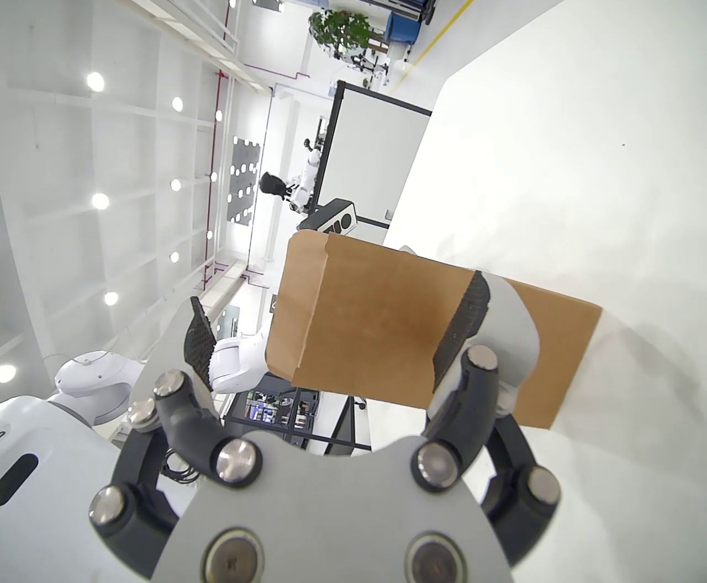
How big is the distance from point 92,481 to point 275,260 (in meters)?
6.121

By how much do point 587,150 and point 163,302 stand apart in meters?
6.501

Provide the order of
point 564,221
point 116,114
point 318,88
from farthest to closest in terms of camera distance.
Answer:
point 318,88
point 116,114
point 564,221

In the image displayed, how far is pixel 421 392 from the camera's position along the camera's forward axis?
13.8 centimetres

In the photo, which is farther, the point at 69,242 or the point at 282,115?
the point at 282,115

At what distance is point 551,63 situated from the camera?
0.222 metres

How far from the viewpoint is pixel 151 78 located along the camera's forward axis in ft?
13.056

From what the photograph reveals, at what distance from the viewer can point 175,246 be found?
17.170 feet

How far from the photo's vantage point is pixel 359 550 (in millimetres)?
45

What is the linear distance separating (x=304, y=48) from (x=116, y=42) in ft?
10.716

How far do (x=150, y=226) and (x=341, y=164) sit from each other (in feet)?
16.845

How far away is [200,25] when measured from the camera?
13.400 ft

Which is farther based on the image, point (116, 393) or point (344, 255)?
point (116, 393)

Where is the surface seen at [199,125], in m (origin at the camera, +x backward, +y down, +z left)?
(-5.189, -3.079, 2.925)

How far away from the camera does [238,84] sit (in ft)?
18.417

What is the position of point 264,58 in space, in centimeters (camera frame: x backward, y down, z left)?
(-527.1, -454.5, 165.9)

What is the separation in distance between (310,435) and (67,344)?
14.057ft

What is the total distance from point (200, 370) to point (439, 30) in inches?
143.21

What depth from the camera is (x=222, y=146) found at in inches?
229.64

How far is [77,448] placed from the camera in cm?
34.1

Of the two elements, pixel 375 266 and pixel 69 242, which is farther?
pixel 69 242

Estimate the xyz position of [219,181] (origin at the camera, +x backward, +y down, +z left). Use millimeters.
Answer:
(-6013, -2224, 2886)

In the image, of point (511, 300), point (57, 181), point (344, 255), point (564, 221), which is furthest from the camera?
point (57, 181)
